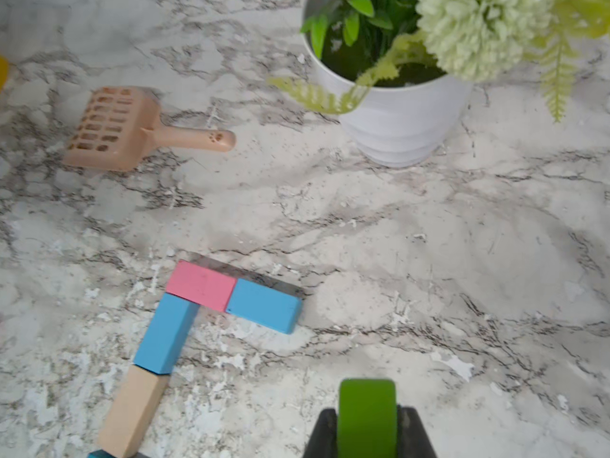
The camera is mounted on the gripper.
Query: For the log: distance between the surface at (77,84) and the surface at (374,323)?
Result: 17.4 inches
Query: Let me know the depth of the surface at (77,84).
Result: 17.6 inches
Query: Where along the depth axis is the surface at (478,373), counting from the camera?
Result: 8.7 inches
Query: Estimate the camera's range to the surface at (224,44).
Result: 16.1 inches
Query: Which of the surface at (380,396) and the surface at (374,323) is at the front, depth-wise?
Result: the surface at (380,396)
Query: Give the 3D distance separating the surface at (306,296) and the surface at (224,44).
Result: 11.8 inches
